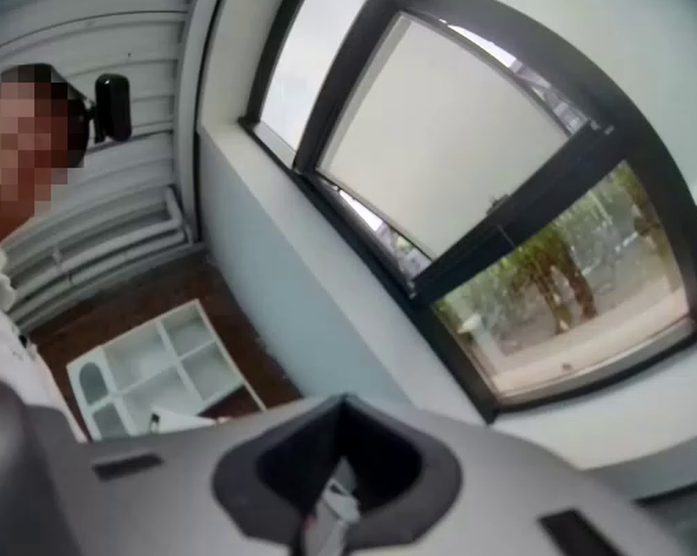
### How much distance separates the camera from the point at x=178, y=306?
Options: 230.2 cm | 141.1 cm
141.1 cm

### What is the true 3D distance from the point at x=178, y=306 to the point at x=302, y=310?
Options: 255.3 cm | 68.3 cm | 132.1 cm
132.1 cm

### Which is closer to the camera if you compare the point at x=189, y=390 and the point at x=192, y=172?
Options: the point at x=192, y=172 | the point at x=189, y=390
the point at x=189, y=390

